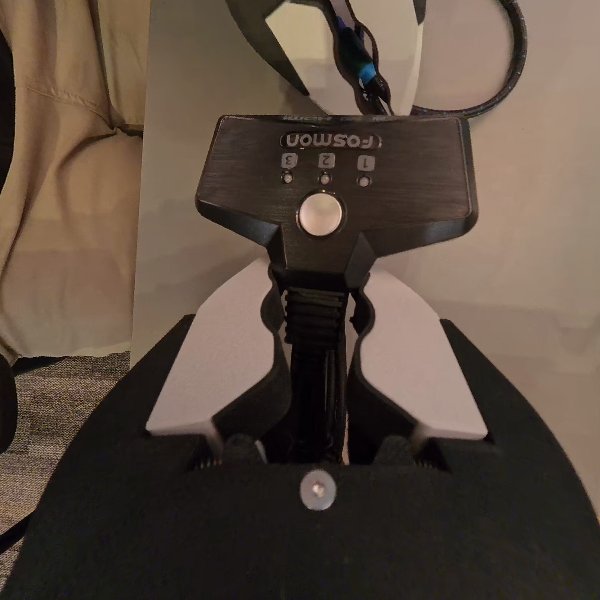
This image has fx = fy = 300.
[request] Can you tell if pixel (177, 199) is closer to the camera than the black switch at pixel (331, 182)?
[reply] no
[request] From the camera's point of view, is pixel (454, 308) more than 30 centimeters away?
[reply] no
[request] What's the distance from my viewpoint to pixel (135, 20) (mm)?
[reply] Roughly 267 millimeters from the viewpoint.
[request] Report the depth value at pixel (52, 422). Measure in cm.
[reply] I'd estimate 102.6 centimeters.
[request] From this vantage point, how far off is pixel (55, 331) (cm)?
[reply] Around 29.7 centimeters.
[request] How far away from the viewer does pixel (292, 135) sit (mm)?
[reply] Pixel (292, 135) sits about 102 millimeters away.
